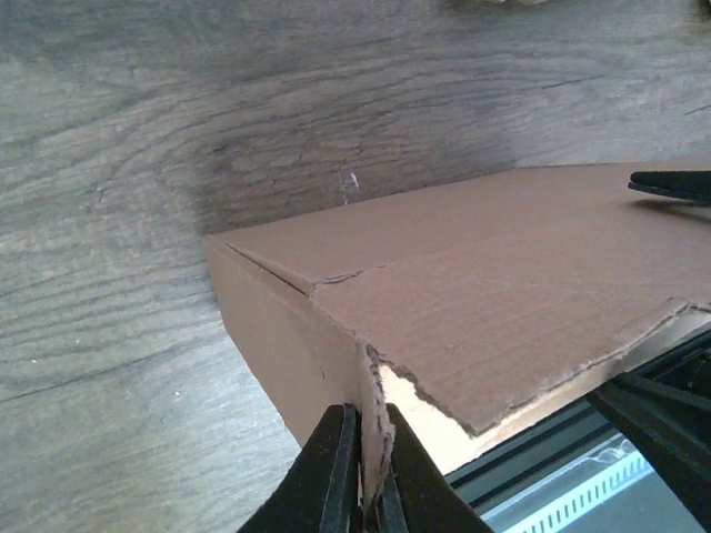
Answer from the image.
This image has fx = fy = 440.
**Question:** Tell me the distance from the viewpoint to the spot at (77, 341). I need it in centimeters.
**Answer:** 26.1

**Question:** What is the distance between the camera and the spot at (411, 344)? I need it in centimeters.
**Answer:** 8.4

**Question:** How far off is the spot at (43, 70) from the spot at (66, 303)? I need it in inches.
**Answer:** 5.2

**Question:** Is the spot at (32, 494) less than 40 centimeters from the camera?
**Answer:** yep

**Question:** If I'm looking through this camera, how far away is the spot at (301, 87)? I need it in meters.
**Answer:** 0.292

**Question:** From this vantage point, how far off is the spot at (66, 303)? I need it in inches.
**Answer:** 10.1

